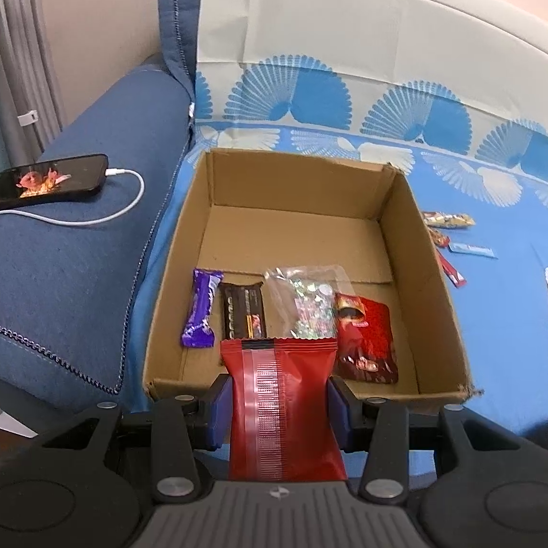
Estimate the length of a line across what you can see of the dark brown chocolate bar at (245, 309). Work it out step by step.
Actual span ~ 4.7 cm
Edges: (222, 312), (263, 308)
Span in the image = sqrt((263 - 222)**2 + (312 - 308)**2) = 41 px
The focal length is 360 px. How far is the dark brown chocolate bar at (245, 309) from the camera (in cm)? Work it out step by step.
Distance from the camera = focal length * actual span / span in the image = 360 * 4.7 / 41 = 41.3 cm
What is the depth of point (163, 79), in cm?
57.6
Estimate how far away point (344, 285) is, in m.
0.449
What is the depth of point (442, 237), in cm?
55.9
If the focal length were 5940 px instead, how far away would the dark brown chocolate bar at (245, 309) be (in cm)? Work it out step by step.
Distance from the camera = focal length * actual span / span in the image = 5940 * 4.7 / 41 = 680.9 cm
